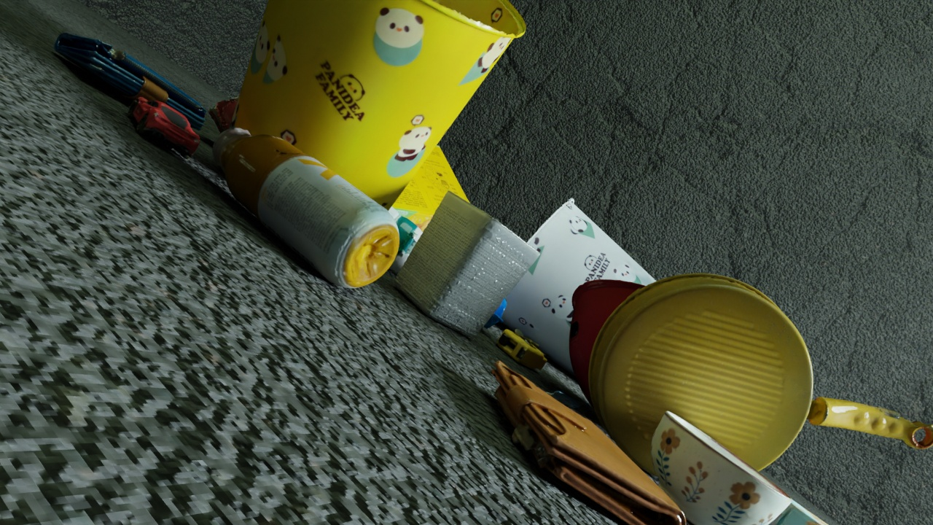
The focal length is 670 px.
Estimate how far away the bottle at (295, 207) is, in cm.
53.1
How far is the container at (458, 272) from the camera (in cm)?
68.7
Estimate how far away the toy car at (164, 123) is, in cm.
60.4
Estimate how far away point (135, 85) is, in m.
0.69
